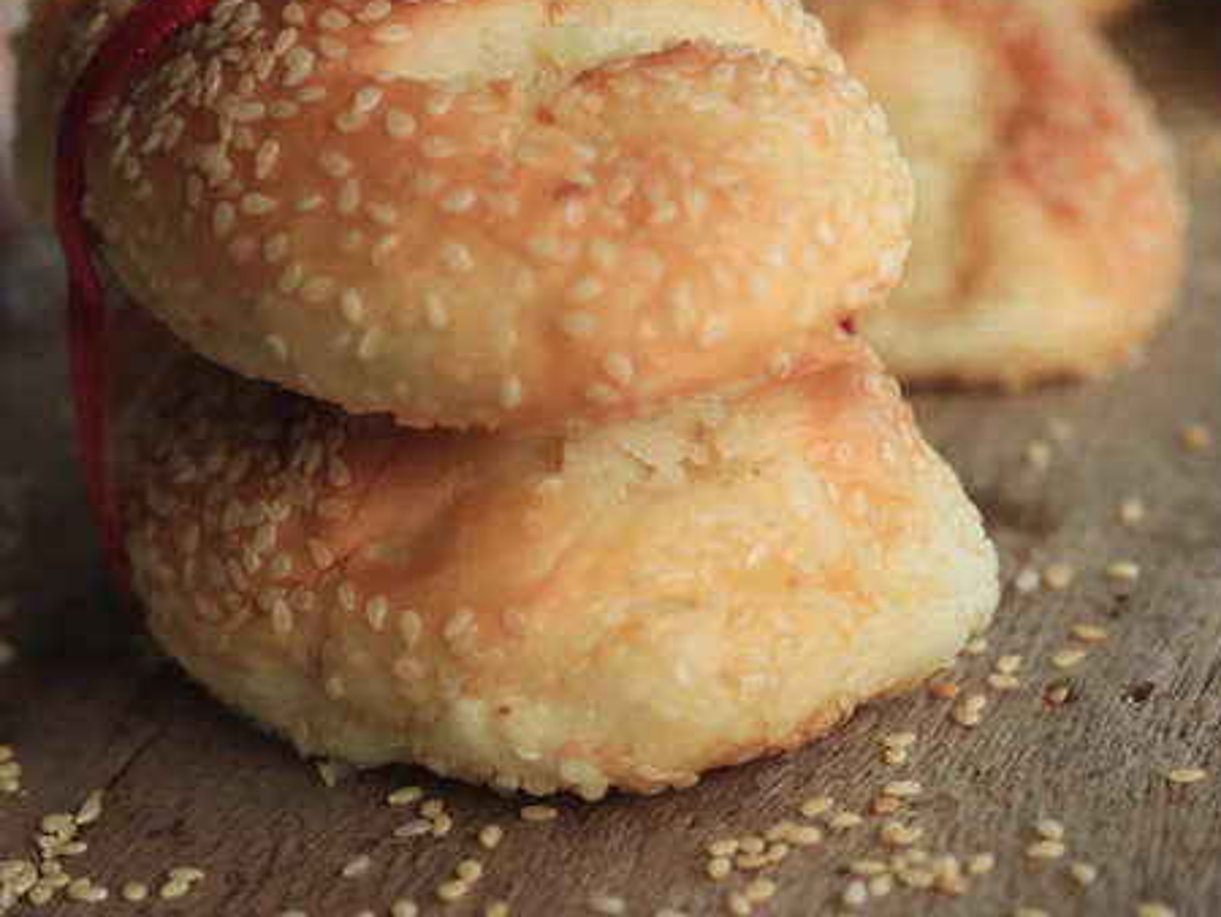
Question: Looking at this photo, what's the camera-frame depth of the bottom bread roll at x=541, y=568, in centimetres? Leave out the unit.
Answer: 25.9

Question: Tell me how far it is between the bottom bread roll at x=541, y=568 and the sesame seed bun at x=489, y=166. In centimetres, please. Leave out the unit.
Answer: 3.8

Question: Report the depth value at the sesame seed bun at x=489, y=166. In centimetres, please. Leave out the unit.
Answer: 24.7

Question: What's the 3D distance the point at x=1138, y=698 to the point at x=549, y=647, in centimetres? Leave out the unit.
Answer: 6.1

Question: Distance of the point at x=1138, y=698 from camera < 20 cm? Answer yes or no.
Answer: No

